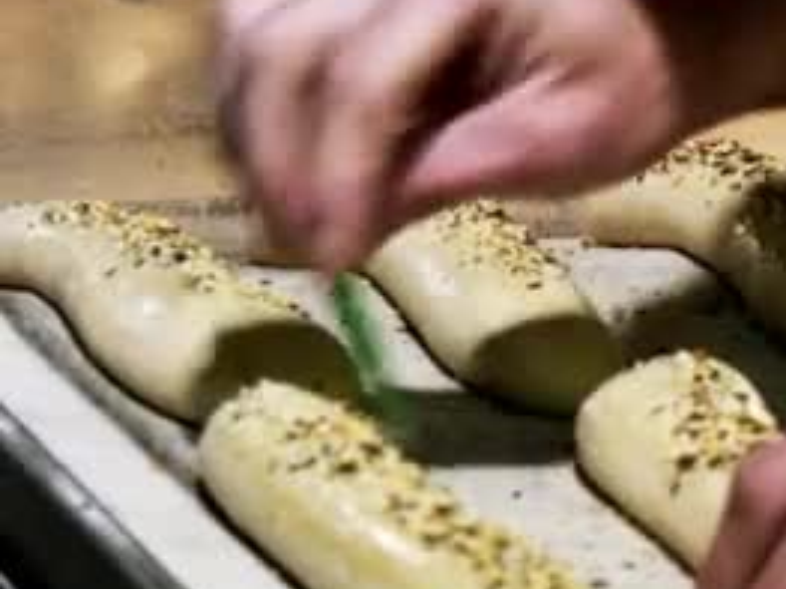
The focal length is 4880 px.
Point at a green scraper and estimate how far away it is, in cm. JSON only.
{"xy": [369, 357], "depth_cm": 169.8}
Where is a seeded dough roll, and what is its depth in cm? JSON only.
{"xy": [691, 488], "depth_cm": 151.7}
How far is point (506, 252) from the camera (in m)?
1.722
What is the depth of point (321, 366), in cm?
163.8
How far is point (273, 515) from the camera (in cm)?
149.1
